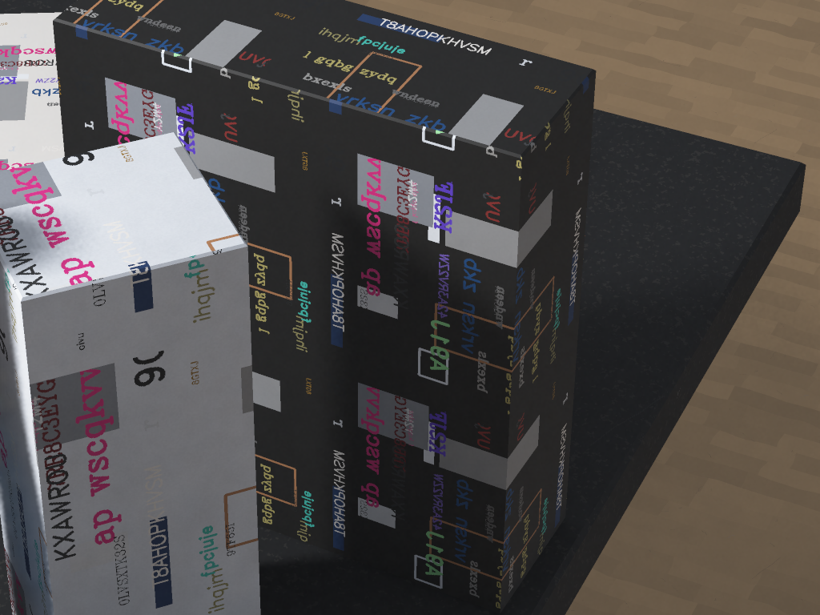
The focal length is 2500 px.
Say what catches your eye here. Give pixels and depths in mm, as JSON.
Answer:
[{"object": "box", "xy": [376, 260], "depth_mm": 831}]

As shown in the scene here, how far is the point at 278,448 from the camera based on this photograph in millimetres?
906

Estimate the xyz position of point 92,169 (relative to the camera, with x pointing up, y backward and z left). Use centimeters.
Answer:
(4.3, -77.9, 9.9)

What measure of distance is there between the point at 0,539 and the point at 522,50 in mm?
275

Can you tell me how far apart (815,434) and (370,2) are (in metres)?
0.73

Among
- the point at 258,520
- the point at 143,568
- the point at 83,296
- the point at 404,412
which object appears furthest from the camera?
the point at 258,520

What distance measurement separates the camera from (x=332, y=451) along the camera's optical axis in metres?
0.89

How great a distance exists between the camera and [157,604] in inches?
32.39

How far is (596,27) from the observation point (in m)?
2.42

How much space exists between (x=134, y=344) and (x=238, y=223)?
0.11 m

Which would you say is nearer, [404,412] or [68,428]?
[68,428]

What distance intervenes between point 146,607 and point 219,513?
0.04 meters

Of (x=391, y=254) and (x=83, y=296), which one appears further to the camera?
(x=391, y=254)

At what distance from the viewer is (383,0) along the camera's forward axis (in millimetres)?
2456

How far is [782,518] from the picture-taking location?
187.4 centimetres

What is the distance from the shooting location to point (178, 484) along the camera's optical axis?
79.5 cm

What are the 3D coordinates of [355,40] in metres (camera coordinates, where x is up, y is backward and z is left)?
(0.089, -0.830, 0.018)

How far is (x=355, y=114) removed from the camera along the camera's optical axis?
0.80 m
